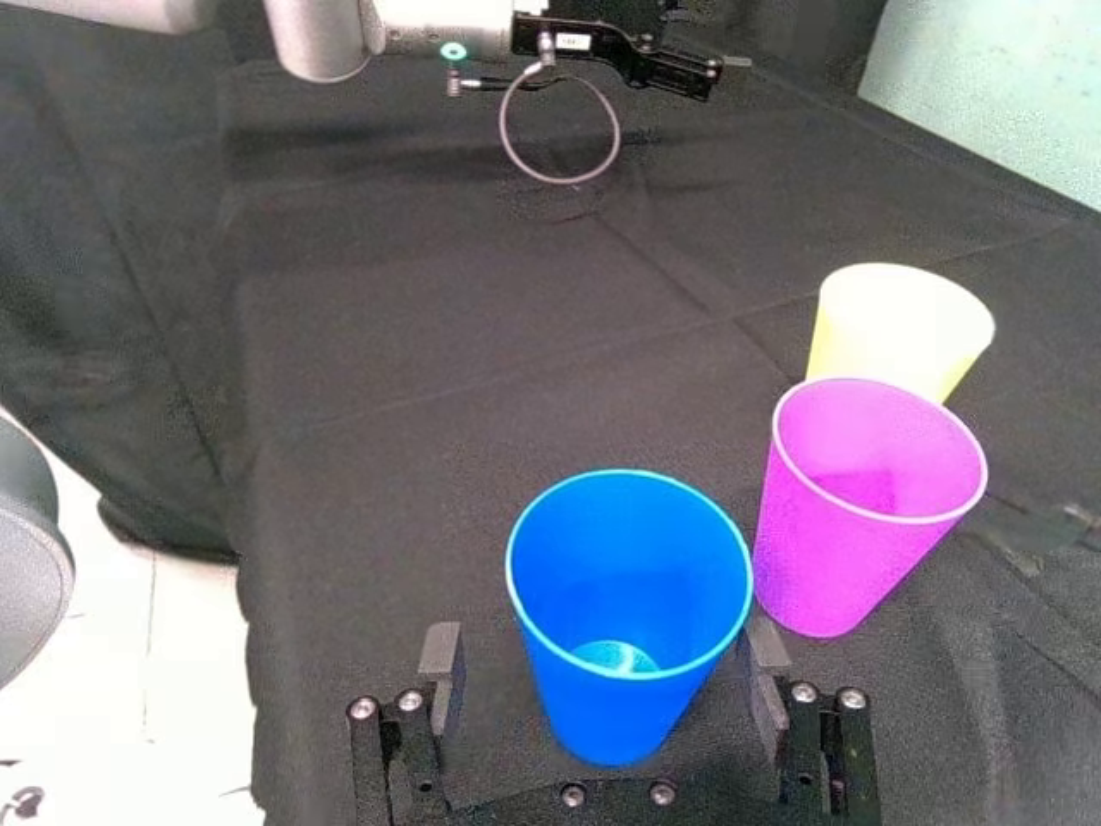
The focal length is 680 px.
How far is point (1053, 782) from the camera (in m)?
0.216
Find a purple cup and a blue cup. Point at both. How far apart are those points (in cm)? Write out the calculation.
Purple cup: pixel (878, 468), depth ≈ 24.6 cm
Blue cup: pixel (628, 575), depth ≈ 22.4 cm
Gap across the image ≈ 9.9 cm
Depth gap = 24.6 - 22.4 = 2.2 cm
Total distance = √(gap across the image² + depth gap²) = √(9.9² + 2.2²) = 10.1 cm
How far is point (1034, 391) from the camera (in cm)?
35.4
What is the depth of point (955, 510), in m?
0.188
